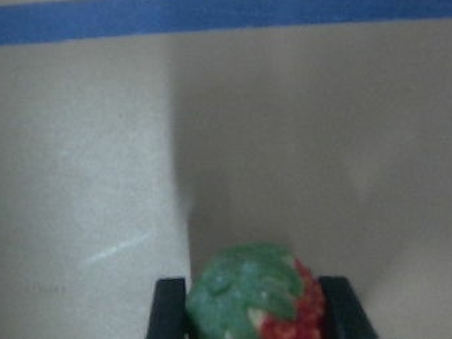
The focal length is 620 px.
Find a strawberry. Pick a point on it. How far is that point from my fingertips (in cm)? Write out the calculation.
Where the fingertips would meet: pixel (252, 316), depth ≈ 16.0 cm
Strawberry: pixel (254, 304), depth ≈ 13.1 cm
Ahead = object depth - fingertip depth = 13.1 - 16.0 = -2.9 cm
Right of the fingertips ≈ -0.2 cm
Down from the fingertips ≈ -1.3 cm
Total distance = √(ahead² + right² + down²) = √((-2.9)² + (-0.2)² + (-1.3)²) = 3.2 cm
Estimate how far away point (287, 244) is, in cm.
15.9
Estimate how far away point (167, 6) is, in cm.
15.1
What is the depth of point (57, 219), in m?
0.17
